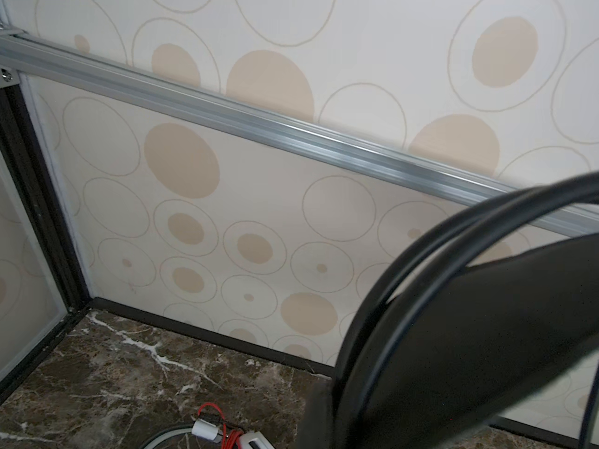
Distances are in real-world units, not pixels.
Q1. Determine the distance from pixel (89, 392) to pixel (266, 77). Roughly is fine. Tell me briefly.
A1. Looks like 51 centimetres.

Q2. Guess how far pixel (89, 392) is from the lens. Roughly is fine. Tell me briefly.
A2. 53 centimetres, roughly.

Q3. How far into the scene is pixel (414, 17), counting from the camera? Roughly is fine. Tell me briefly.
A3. Looks like 29 centimetres.

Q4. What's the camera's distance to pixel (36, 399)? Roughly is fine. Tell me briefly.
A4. Roughly 51 centimetres from the viewpoint.

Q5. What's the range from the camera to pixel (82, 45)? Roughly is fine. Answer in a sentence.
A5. It's about 39 centimetres away.

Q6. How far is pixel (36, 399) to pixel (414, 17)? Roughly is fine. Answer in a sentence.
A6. It comes to 69 centimetres.

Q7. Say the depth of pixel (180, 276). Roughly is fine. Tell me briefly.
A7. Looks like 59 centimetres.

